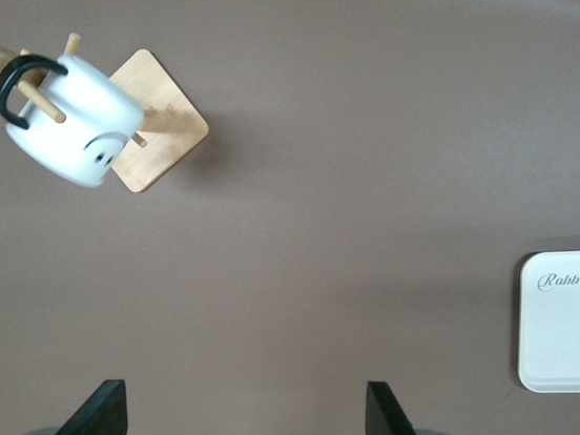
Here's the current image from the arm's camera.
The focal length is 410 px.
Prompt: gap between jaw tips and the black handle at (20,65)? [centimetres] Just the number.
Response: 31.7

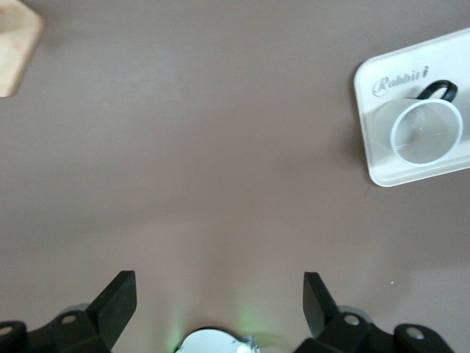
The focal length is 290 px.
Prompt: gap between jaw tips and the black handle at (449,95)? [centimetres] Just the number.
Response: 41.7

